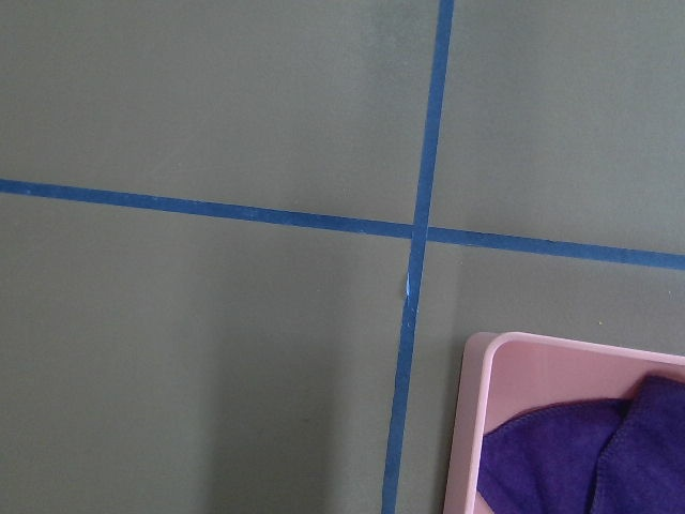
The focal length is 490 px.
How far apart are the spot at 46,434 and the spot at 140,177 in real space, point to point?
approx 19.8 centimetres
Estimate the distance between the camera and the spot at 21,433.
Somewhere near 35.8 centimetres.
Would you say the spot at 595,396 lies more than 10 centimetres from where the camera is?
yes
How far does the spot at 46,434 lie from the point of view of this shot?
Looks like 35.7 centimetres.
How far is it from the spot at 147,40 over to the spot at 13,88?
Looks like 10.9 centimetres.
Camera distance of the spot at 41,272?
Looks like 36.3 centimetres.
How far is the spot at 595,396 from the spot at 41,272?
Somewhere around 40.2 centimetres.
